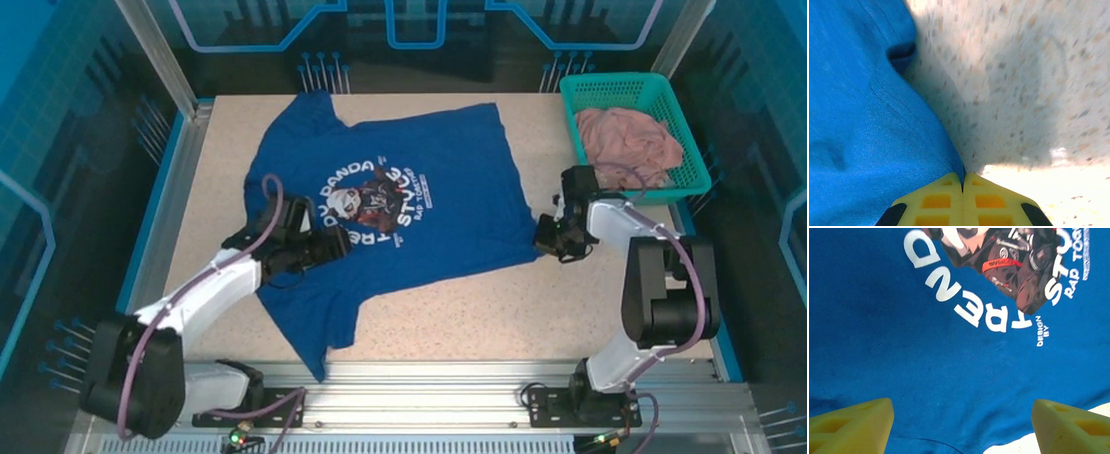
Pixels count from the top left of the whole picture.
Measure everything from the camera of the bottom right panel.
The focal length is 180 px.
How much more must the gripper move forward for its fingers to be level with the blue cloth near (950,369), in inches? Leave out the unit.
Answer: 2.8
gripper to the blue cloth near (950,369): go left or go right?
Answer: left
